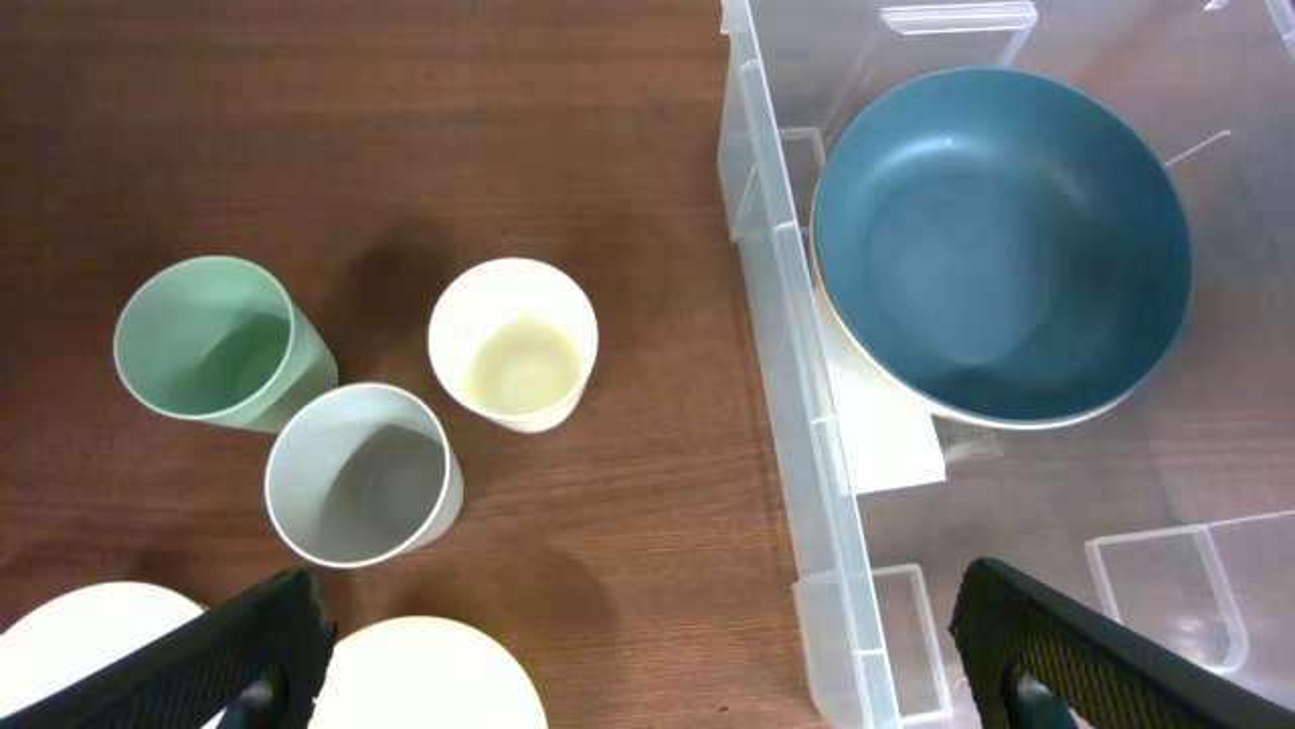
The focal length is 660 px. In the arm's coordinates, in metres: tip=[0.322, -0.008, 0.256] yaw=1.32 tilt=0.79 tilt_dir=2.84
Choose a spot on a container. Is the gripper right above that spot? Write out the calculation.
Container: at (1136, 503)
Going straight down, the gripper lands at: (621, 592)
Gap right in the image ≈ 0.301 m
Gap up in the image ≈ 0.051 m
Image right, in the arm's axes = (cos(yaw), sin(yaw)) = (cos(1.32), sin(1.32)) = (0.248, 0.969)
Image up, in the arm's axes = (-sin(yaw), cos(yaw)) = (-0.969, 0.248)
Move = gap right * image right + gap up * image up = 0.301 * (0.248, 0.969) + 0.051 * (-0.969, 0.248) = (0.025, 0.304) m
Target = tip + move = (0.322, -0.008) + (0.025, 0.304) = (0.347, 0.296) m
Distance to move = sqrt(0.025^2 + 0.304^2) = 0.305 m
Lined up (within 0.02 m)? 0.305 >= 0.02, so no
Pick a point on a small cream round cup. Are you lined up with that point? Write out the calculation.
Small cream round cup: at (361, 472)
Going straight down, the gripper lands at: (621, 592)
Gap right in the image ≈ -0.139 m
Gap up in the image ≈ 0.058 m
Image right, in the arm's axes = (cos(yaw), sin(yaw)) = (cos(1.32), sin(1.32)) = (0.248, 0.969)
Image up, in the arm's axes = (-sin(yaw), cos(yaw)) = (-0.969, 0.248)
Move = gap right * image right + gap up * image up = -0.139 * (0.248, 0.969) + 0.058 * (-0.969, 0.248) = (-0.091, -0.120) m
Target = tip + move = (0.322, -0.008) + (-0.091, -0.120) = (0.231, -0.128) m
Distance to move = sqrt((-0.091)^2 + (-0.120)^2) = 0.151 m
Lined up (within 0.02 m)? 0.151 >= 0.02, so no
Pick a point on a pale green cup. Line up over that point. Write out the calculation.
Pale green cup: at (227, 363)
Going straight down, the gripper lands at: (621, 592)
Gap right in the image ≈ -0.215 m
Gap up in the image ≈ 0.114 m
Image right, in the arm's axes = (cos(yaw), sin(yaw)) = (cos(1.32), sin(1.32)) = (0.248, 0.969)
Image up, in the arm's axes = (-sin(yaw), cos(yaw)) = (-0.969, 0.248)
Move = gap right * image right + gap up * image up = -0.215 * (0.248, 0.969) + 0.114 * (-0.969, 0.248) = (-0.164, -0.180) m
Target = tip + move = (0.322, -0.008) + (-0.164, -0.180) = (0.158, -0.188) m
Distance to move = sqrt((-0.164)^2 + (-0.180)^2) = 0.244 m
Lined up already (within 0.02 m)? 0.244 >= 0.02, so no
